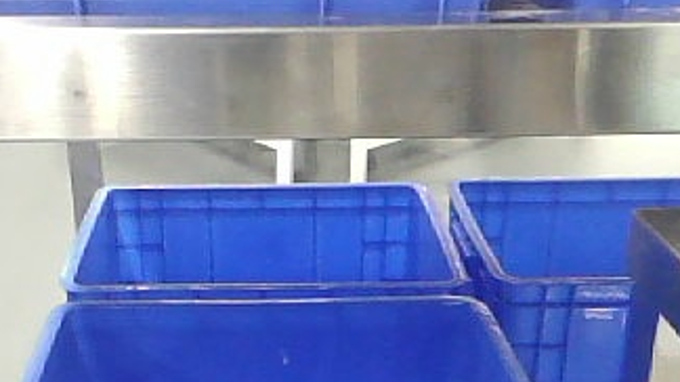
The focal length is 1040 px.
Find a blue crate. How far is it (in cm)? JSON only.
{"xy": [355, 238], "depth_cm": 137.1}
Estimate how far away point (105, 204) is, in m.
1.305
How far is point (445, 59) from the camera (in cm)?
54.1
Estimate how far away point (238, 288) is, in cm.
105.3
